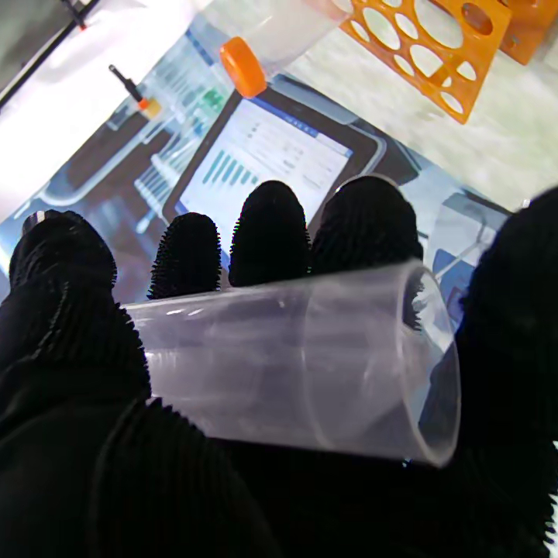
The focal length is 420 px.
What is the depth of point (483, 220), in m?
0.582
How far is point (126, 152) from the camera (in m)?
1.021
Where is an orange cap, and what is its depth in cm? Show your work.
Location: (242, 64)
Edge pixels: (228, 41), (258, 94)
Span in the image = √((258 − 228)² + (94 − 41)²) = 61 px
Real span ≈ 3.4 cm
Depth = focal length × real span ÷ span in the image = 420 × 3.4 ÷ 61 = 23.4 cm
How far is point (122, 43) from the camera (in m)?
1.177
